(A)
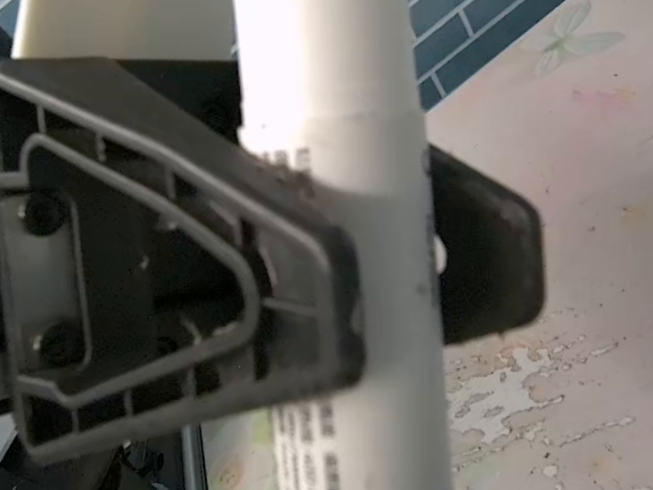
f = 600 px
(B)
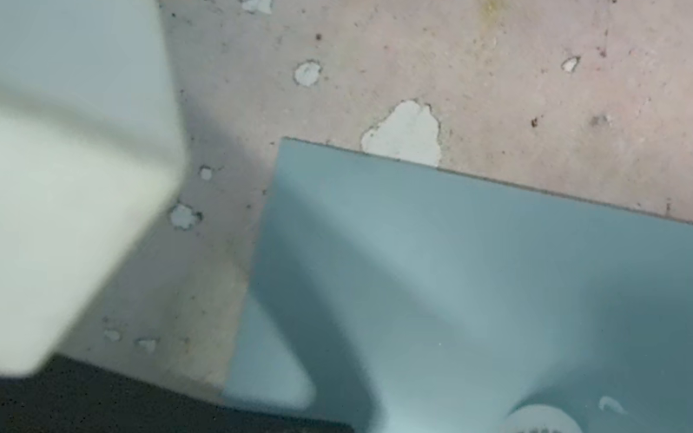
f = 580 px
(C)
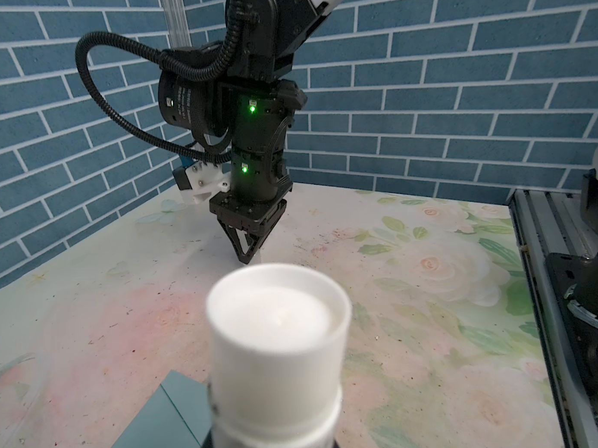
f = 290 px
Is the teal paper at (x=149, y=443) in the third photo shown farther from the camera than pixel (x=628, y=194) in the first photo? no
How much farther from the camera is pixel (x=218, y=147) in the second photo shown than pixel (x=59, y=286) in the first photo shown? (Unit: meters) 0.08 m
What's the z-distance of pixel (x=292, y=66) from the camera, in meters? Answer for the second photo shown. 0.17 m
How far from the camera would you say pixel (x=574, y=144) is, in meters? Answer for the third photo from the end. 0.51 m
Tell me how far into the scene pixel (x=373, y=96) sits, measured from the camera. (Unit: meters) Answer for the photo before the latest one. 0.16 m
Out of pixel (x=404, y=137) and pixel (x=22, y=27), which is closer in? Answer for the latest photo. pixel (x=22, y=27)
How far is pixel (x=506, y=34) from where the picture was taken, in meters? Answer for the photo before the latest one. 0.15 m
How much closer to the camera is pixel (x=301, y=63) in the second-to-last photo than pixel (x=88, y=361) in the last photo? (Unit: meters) 0.13 m
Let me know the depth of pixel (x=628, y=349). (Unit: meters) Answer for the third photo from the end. 0.37 m
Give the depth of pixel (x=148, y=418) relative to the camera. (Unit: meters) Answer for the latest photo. 0.25 m
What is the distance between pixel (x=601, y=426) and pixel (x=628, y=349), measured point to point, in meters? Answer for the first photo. 0.05 m
